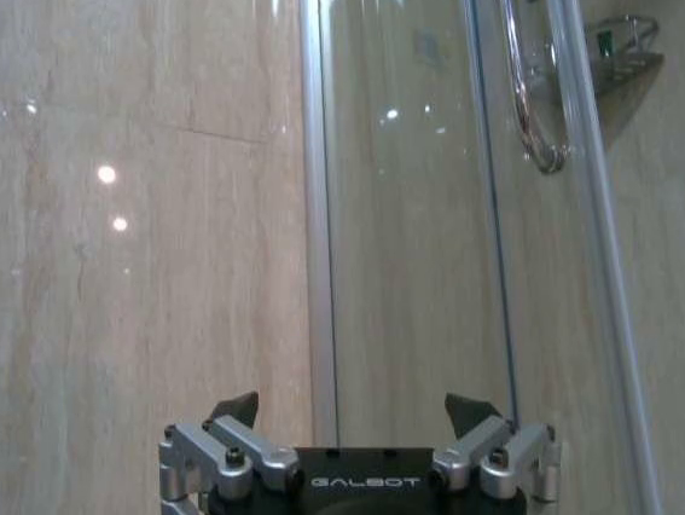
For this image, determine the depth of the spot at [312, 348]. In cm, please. Around 67.9 cm
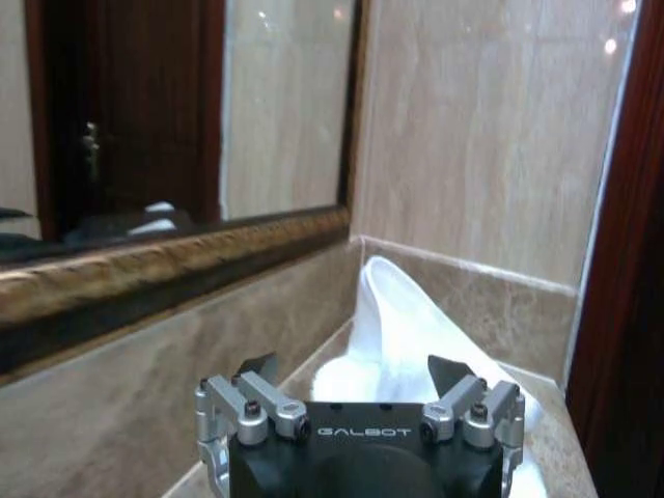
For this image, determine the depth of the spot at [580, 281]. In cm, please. Around 51.9 cm
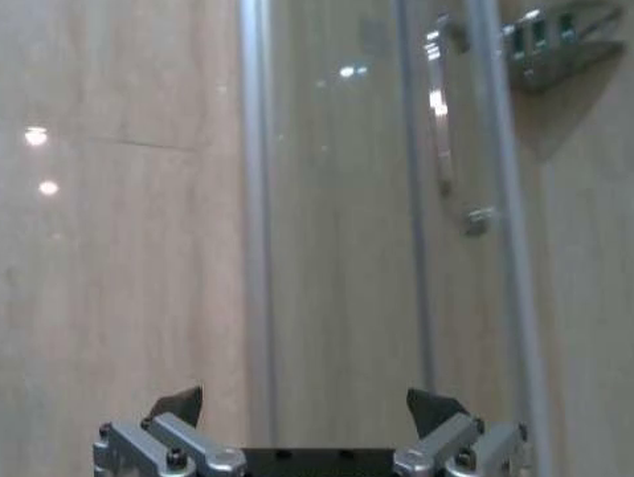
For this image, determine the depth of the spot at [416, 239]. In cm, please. Around 44.4 cm
